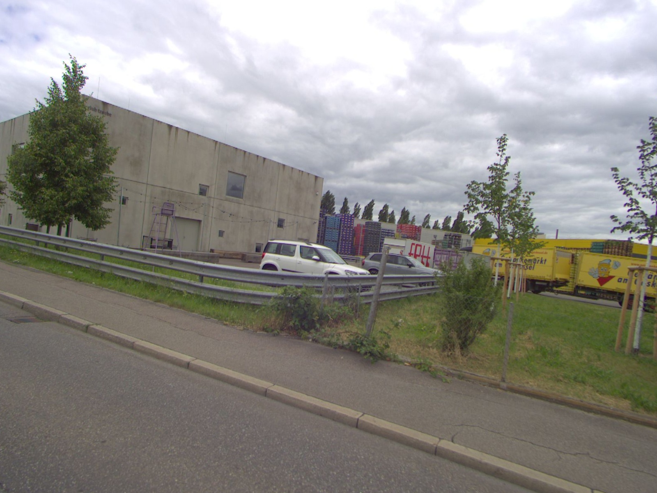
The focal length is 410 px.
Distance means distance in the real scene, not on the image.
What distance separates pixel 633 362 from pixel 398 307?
5639mm

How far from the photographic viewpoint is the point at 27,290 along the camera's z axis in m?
7.86

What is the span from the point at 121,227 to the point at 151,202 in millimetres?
2312

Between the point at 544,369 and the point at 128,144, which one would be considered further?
the point at 128,144

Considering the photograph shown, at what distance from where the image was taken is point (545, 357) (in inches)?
306

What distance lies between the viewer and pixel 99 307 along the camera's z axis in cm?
719

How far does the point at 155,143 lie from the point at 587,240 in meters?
55.0

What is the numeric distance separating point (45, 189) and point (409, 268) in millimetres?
16788

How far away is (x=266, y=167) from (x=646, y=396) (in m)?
27.7

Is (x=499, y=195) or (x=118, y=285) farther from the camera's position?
(x=499, y=195)

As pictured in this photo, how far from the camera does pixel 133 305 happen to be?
300 inches

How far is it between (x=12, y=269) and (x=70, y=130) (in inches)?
241

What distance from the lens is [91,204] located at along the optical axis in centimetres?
1496

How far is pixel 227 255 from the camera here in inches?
1065

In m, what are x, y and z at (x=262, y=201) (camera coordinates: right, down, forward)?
(-5.08, -3.26, 30.65)

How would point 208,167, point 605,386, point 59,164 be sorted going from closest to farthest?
point 605,386, point 59,164, point 208,167

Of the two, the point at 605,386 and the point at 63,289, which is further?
the point at 63,289

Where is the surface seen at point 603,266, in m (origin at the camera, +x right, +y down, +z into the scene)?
(21.30, 1.55, 32.66)

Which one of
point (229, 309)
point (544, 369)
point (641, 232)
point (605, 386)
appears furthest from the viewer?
point (641, 232)

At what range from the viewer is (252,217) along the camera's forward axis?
30.0 meters

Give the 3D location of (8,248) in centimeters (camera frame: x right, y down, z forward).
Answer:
(-1129, 7, 1372)

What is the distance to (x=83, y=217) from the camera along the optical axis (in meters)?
14.8

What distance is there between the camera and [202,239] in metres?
21.9
